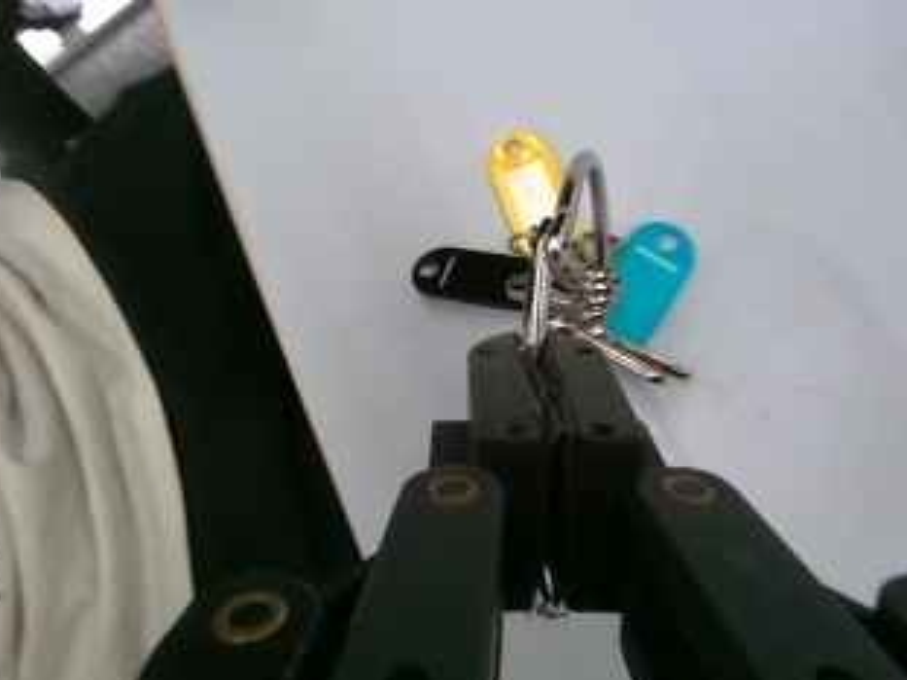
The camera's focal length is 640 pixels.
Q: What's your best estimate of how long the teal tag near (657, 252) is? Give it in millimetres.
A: 36 mm.
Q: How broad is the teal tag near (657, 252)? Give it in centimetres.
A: 2.0 cm.
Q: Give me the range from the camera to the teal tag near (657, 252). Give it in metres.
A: 0.194 m.
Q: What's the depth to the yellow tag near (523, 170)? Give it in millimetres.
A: 217 mm.
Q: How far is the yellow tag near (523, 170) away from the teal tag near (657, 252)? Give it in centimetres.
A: 5.5 cm.
